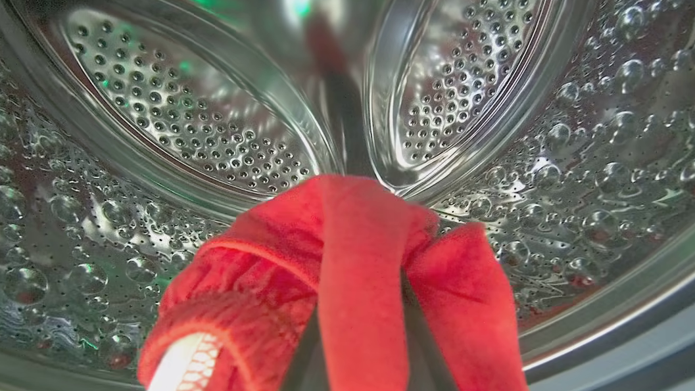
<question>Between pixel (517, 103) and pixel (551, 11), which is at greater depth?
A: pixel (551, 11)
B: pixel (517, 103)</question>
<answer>B: pixel (517, 103)</answer>
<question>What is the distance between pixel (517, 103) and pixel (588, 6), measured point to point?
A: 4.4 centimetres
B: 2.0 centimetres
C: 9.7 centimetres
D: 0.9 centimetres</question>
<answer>C: 9.7 centimetres</answer>
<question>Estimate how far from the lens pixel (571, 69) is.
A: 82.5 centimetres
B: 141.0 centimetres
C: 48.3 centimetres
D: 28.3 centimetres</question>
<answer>D: 28.3 centimetres</answer>
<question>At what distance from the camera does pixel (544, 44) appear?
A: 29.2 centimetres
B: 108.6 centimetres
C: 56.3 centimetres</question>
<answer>A: 29.2 centimetres</answer>
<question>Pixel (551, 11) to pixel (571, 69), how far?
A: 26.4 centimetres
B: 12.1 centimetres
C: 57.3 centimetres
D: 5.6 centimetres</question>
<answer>D: 5.6 centimetres</answer>
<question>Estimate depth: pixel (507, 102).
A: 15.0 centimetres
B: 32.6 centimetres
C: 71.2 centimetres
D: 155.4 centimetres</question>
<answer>B: 32.6 centimetres</answer>
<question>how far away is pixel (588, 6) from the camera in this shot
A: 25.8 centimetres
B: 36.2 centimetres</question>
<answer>A: 25.8 centimetres</answer>
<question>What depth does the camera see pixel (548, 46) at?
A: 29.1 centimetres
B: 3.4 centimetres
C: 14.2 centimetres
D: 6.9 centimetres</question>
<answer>A: 29.1 centimetres</answer>
